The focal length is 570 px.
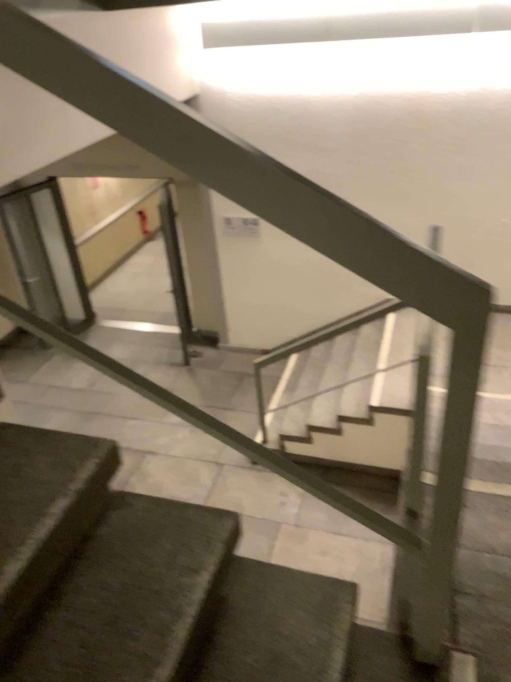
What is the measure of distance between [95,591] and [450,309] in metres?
0.89

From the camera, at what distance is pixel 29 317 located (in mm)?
1188

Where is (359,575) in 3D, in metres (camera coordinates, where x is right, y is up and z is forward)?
(0.79, -1.82, 4.29)

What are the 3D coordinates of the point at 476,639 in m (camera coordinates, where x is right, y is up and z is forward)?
(0.61, -0.85, 1.58)

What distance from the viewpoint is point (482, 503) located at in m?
1.93

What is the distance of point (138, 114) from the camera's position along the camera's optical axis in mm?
827

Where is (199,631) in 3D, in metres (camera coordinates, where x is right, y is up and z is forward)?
(-0.12, -0.64, 1.24)

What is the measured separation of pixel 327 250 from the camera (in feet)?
2.84

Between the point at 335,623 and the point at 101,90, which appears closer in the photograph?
the point at 101,90

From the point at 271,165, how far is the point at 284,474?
2.09 ft

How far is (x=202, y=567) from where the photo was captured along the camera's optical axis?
1229 mm

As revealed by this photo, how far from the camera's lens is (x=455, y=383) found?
3.05ft

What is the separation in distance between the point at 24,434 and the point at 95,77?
0.90 metres

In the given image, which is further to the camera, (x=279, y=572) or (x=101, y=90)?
(x=279, y=572)

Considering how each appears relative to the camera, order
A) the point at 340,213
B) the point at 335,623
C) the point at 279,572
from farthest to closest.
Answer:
the point at 279,572 → the point at 335,623 → the point at 340,213

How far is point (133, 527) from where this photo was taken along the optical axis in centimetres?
132

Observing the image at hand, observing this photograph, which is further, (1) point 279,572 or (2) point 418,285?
(1) point 279,572

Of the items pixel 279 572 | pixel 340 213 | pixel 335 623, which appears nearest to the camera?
pixel 340 213

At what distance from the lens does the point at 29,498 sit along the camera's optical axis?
1.20 meters

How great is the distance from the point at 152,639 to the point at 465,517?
4.01 ft

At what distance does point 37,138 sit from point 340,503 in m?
3.20

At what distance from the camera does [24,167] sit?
3463 mm

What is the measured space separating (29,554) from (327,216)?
830mm
